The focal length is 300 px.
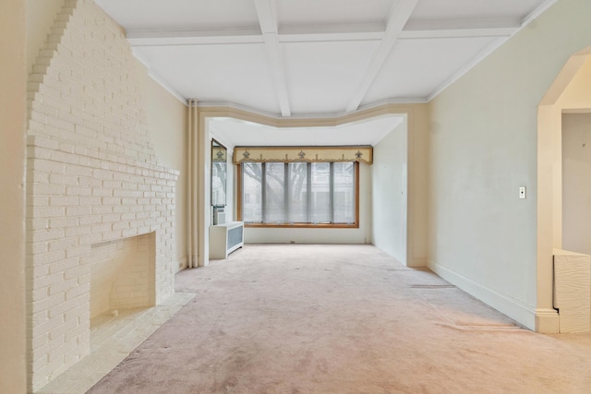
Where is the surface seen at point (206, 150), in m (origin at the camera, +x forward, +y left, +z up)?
(4.71, 1.42, 0.73)

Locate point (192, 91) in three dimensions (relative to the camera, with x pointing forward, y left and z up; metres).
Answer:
(4.29, 1.49, 1.52)

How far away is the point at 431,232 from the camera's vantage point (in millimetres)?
4387

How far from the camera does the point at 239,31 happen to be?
272 cm

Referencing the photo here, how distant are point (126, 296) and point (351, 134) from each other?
4.92 metres

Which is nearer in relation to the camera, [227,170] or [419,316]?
[419,316]

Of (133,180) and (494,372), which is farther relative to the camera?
(133,180)

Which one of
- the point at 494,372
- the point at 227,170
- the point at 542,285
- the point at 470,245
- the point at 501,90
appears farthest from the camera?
the point at 227,170

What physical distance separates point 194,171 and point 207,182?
282 millimetres

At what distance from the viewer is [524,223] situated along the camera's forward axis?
2.53 meters

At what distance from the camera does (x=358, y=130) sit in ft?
19.3

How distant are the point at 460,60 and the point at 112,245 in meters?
3.96

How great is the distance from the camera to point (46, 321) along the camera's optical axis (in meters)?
1.70

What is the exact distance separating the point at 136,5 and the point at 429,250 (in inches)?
179

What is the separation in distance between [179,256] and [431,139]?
411 cm

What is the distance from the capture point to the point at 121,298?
2852mm

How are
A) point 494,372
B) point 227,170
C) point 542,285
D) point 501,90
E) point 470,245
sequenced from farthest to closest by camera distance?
point 227,170, point 470,245, point 501,90, point 542,285, point 494,372

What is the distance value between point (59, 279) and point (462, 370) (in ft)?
8.36

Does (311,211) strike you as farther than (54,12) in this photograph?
Yes

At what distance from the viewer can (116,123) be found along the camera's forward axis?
8.08ft

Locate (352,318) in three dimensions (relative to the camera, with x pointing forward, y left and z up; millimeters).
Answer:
(2656, -509, -1092)

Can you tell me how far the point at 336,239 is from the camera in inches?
293

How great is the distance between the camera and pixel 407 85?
4.02 m
